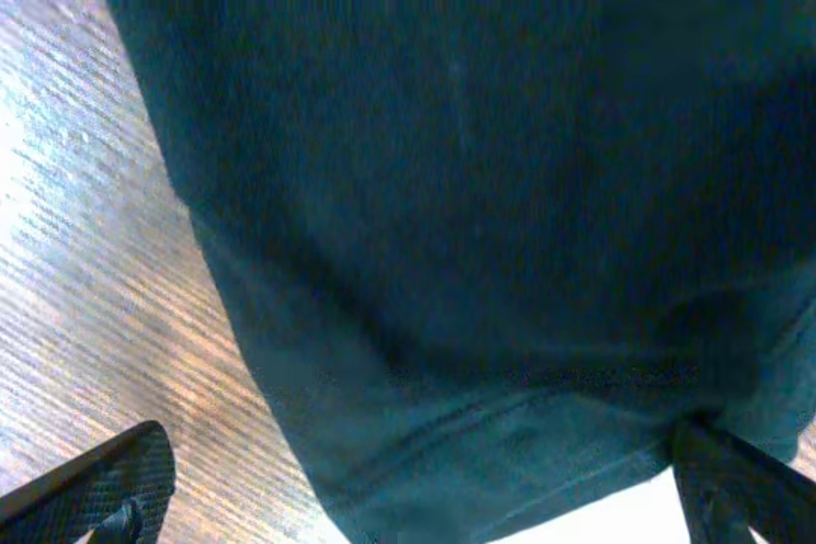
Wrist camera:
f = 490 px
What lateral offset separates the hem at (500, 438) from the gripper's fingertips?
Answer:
right 19 mm
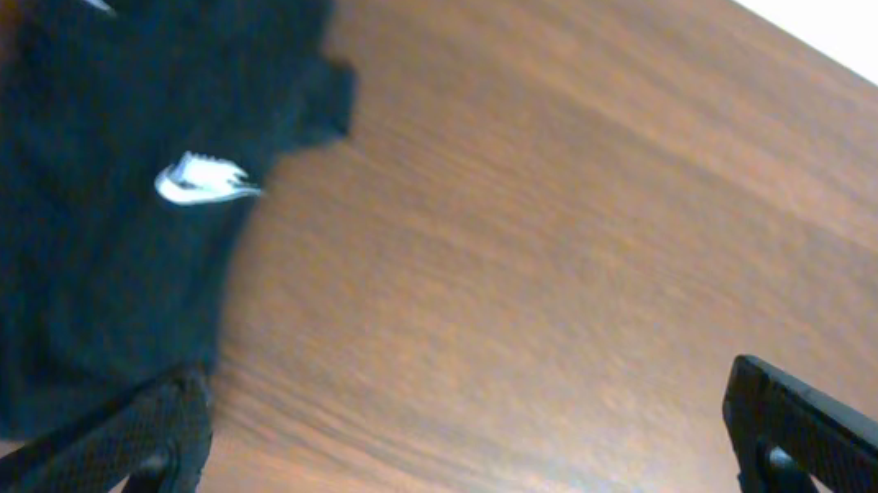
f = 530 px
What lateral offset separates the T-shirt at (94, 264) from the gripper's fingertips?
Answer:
left 200 mm
